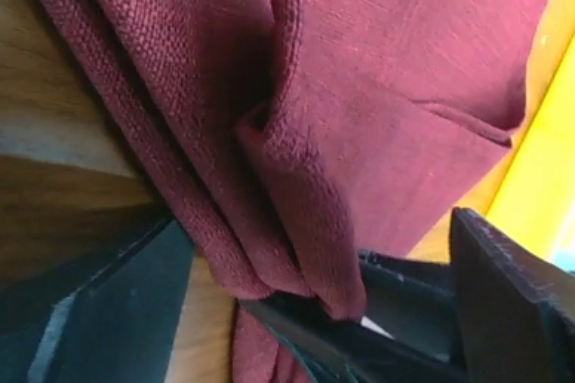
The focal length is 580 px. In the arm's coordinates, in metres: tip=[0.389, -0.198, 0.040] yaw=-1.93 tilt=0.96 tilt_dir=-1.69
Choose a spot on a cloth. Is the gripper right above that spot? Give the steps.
Cloth: at (329, 30)
Where the gripper would land: (237, 175)
Gap right in the image ~ 0.038 m
Gap up in the image ~ 0.030 m
Image right, in the arm's axes = (cos(yaw), sin(yaw)) = (cos(-1.93), sin(-1.93)) = (-0.352, -0.936)
Image up, in the arm's axes = (-sin(yaw), cos(yaw)) = (0.936, -0.352)
Move = gap right * image right + gap up * image up = 0.038 * (-0.352, -0.936) + 0.030 * (0.936, -0.352) = (0.015, -0.046) m
Goal = tip + move = (0.389, -0.198) + (0.015, -0.046) = (0.404, -0.244) m
Distance to move = sqrt(0.015**2 + (-0.046)**2) = 0.048 m
Lined up (within 0.02 m)? 0.048 >= 0.02, so no
